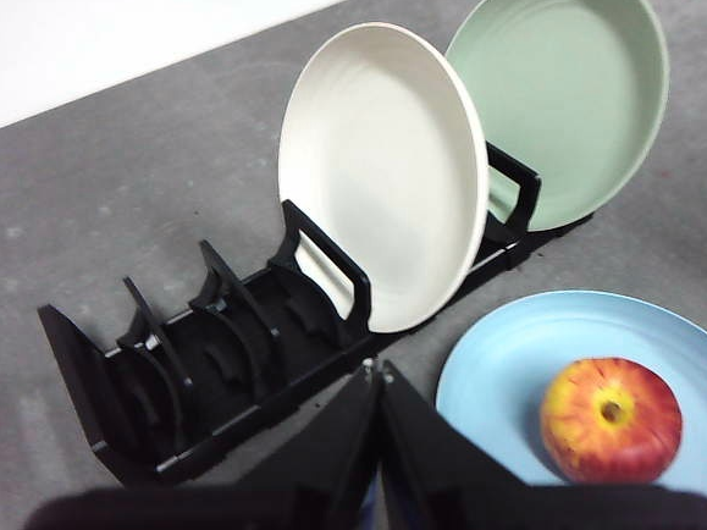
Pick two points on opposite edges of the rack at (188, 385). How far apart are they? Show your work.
Physical size ≈ 18.0 cm
Edge pixels: (77, 410), (369, 282)
Size in pixels = √((369 - 77)² + (410 - 282)²) = 319 px
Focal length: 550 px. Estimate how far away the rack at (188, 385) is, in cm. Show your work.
Depth = focal length × physical size / size in pixels = 550 × 18.0 / 319 = 31.0 cm
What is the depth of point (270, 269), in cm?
44.3
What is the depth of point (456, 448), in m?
0.09
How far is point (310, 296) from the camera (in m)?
0.42
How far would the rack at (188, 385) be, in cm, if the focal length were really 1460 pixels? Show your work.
Depth = focal length × physical size / size in pixels = 1460 × 18.0 / 319 = 82.4 cm
